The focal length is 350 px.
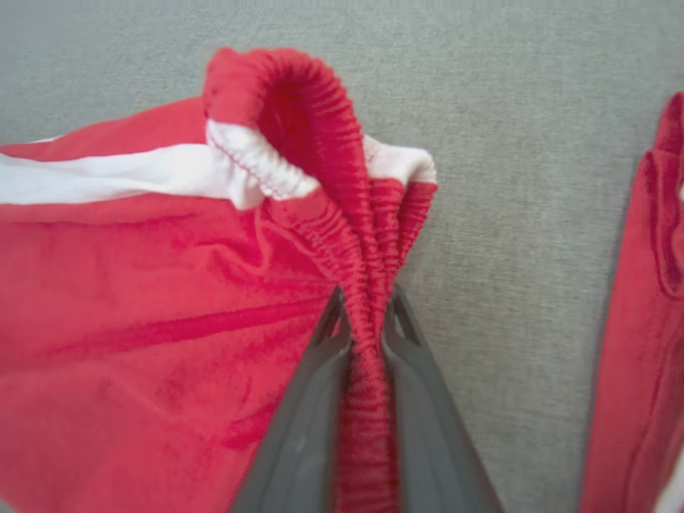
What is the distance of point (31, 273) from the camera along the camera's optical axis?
146 millimetres

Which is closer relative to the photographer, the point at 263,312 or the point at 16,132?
the point at 263,312

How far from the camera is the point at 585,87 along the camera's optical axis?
0.127 meters

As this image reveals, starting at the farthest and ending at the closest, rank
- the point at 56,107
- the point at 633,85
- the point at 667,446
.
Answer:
the point at 56,107, the point at 633,85, the point at 667,446

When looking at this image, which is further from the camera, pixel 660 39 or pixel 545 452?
pixel 660 39

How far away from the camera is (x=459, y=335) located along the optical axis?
0.105m

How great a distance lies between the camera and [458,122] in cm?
13.3

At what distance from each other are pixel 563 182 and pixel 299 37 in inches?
5.61

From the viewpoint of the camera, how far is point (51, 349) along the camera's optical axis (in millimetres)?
132

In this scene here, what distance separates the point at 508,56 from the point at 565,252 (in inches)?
3.65

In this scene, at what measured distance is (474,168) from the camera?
12.4 cm

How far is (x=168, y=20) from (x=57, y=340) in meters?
0.184

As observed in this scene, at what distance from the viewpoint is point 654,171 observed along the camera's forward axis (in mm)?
102

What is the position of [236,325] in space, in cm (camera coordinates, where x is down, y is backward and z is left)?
(2.2, -11.4, 3.3)

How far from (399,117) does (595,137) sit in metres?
0.074

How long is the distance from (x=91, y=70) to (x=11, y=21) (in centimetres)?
14.3

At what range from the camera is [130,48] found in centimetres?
20.3

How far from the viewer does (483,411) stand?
97 millimetres

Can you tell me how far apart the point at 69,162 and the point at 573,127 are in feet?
0.637

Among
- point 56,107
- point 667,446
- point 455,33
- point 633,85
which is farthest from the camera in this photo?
point 56,107

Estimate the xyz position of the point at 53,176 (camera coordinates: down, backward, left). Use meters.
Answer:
(-0.031, -0.139, 0.110)

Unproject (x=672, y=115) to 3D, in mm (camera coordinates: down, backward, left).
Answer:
(-50, -108, -118)

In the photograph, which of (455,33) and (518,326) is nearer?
(518,326)
